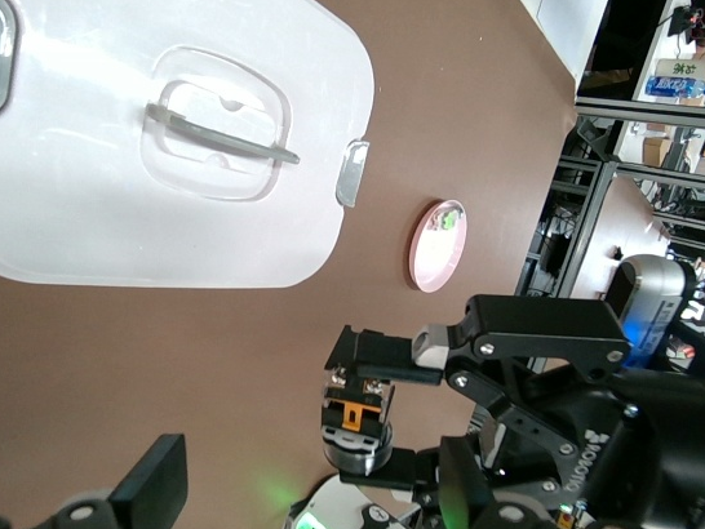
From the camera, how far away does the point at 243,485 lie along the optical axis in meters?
0.736

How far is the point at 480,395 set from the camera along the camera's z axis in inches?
7.81

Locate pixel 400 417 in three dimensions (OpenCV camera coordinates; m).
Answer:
(0.106, 0.338, 1.094)

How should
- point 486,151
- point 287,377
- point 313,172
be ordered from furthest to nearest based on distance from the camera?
point 486,151 → point 287,377 → point 313,172

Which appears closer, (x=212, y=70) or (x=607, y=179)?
(x=212, y=70)

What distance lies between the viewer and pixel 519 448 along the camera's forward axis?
0.214m

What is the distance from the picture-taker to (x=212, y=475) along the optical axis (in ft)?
2.228

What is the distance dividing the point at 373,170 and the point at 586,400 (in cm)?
59.6

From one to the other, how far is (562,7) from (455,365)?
1155 mm

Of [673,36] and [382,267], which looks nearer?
[382,267]

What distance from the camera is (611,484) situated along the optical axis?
210mm

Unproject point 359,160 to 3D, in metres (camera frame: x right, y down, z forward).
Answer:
(0.007, -0.099, 0.482)

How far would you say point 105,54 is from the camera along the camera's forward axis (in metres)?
0.284

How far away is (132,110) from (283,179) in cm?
13.9

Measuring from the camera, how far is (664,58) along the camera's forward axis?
188.2cm

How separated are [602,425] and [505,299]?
0.215 feet

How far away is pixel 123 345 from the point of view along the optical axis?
516 millimetres
